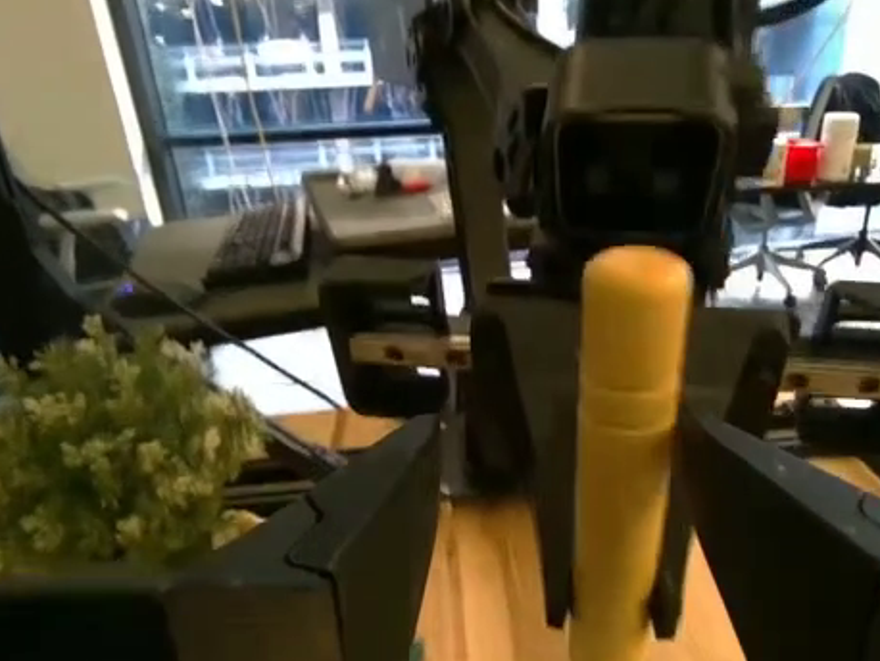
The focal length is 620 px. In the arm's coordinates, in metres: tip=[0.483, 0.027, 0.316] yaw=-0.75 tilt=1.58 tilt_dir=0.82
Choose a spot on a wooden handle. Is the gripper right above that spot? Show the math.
Wooden handle: pixel (636, 279)
Spot straight below the gripper: (575, 435)
Gap right in the image: about 0.009 m
Gap up in the image: about -0.007 m (as if seen from straight overhead; perspective puts the point's pixel above the landing spot)
Image right, in the arm's axes = (cos(yaw), sin(yaw)) = (cos(-0.75), sin(-0.75)) = (0.732, -0.682)
Image up, in the arm's axes = (-sin(yaw), cos(yaw)) = (0.682, 0.732)
Move = gap right * image right + gap up * image up = 0.009 * (0.732, -0.682) + (-0.007) * (0.682, 0.732) = (0.002, -0.011) m
New position = tip + move = (0.483, 0.027) + (0.002, -0.011) = (0.485, 0.016) m
Distance to move = sqrt(0.002^2 + (-0.011)^2) = 0.011 m
Lined up (within 0.02 m)? 0.011 < 0.02, so yes
